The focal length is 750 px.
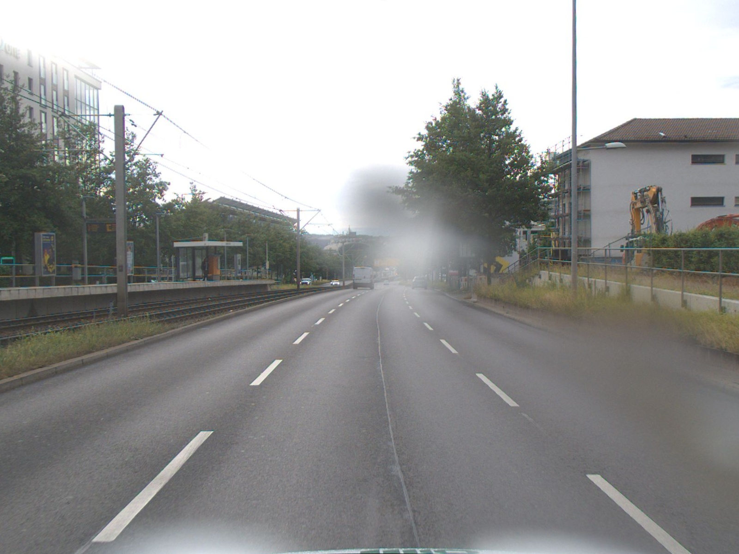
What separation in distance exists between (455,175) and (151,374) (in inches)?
1378

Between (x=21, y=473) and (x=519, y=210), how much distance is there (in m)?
39.7

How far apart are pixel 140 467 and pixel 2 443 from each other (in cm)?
178

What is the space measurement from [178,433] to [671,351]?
954 cm

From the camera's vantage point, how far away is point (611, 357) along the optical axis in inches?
587

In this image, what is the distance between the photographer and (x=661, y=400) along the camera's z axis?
982 cm

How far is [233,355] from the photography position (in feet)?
47.8

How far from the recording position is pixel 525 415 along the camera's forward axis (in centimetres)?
859

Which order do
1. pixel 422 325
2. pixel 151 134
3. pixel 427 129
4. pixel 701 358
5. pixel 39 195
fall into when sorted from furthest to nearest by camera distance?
1. pixel 427 129
2. pixel 39 195
3. pixel 151 134
4. pixel 422 325
5. pixel 701 358

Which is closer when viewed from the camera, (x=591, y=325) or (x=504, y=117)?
(x=591, y=325)

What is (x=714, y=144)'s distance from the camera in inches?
2363

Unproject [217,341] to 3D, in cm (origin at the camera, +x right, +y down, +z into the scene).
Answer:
(-354, 143, 1746)

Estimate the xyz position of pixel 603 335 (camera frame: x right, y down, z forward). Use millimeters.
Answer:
(5498, 1323, 17465)

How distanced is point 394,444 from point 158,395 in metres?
4.02

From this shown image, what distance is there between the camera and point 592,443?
713 cm

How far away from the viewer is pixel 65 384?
10576 mm

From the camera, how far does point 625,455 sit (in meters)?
6.61

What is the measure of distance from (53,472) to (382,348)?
10559 millimetres

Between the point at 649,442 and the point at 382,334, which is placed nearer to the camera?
the point at 649,442

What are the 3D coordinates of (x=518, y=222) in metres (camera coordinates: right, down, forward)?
(8.86, -3.07, 44.14)

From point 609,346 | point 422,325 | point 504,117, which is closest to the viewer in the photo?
point 609,346

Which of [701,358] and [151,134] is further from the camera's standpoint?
[151,134]

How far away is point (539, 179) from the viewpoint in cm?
4210
